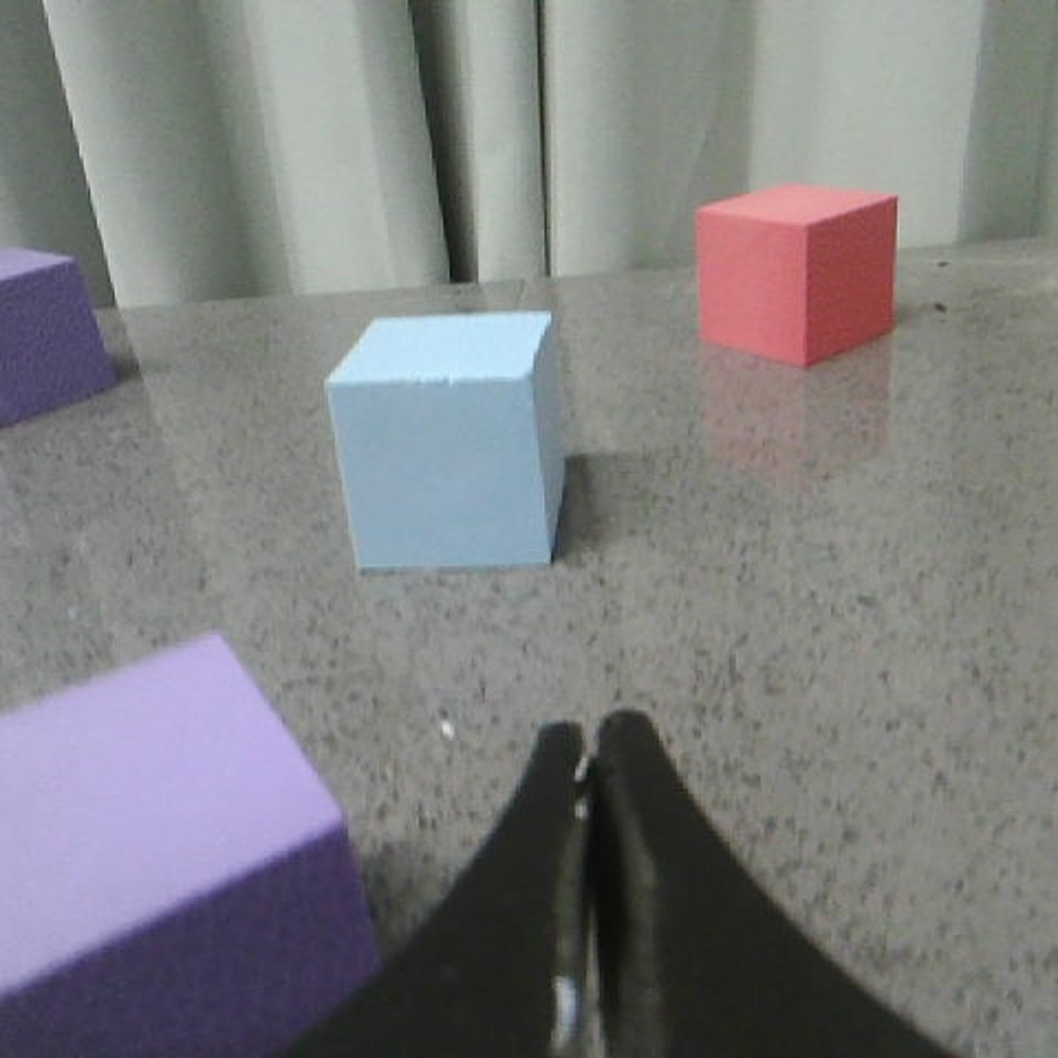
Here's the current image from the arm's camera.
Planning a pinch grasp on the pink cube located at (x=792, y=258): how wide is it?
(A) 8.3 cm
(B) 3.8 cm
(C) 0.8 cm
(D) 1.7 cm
(A)
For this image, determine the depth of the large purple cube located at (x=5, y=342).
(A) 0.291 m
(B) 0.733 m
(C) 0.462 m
(C)
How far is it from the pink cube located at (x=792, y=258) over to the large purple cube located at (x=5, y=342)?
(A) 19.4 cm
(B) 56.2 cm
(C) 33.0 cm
(C)
